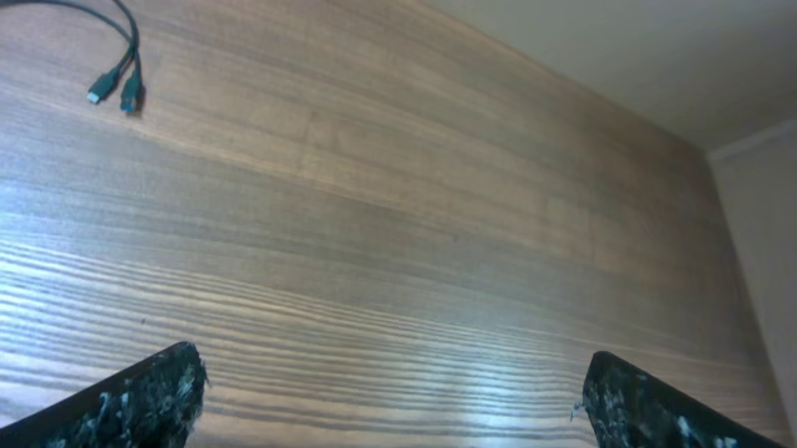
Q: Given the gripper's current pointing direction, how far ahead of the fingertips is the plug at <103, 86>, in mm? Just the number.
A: 323
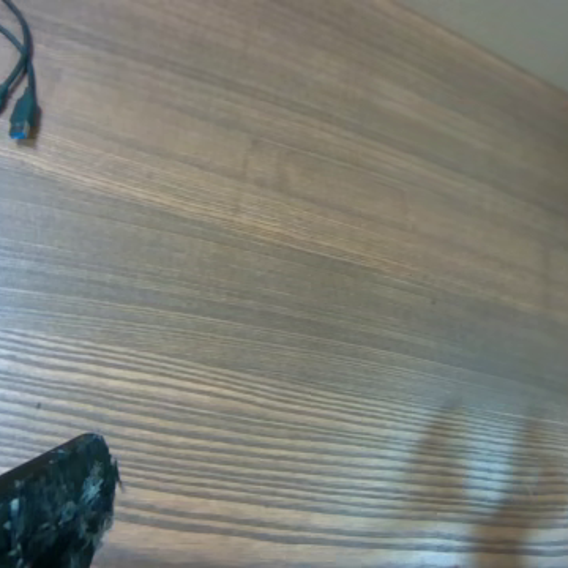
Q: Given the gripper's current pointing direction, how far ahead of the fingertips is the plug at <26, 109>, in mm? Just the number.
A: 333
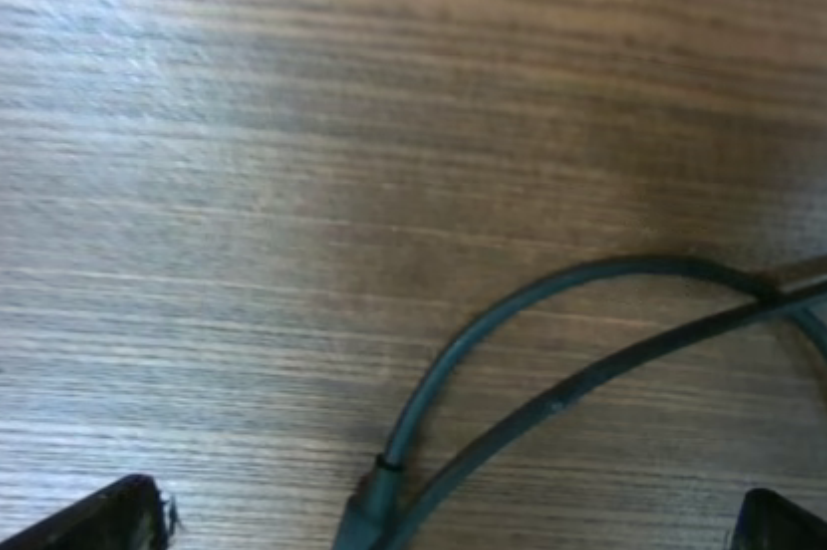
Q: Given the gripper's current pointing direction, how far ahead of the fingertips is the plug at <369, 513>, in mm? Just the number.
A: 38
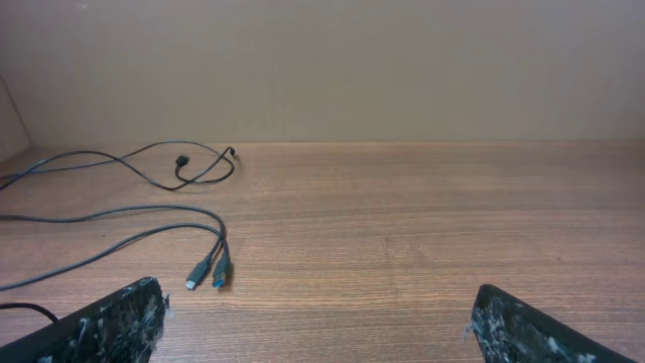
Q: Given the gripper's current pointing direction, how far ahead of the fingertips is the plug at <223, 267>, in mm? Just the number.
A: 186
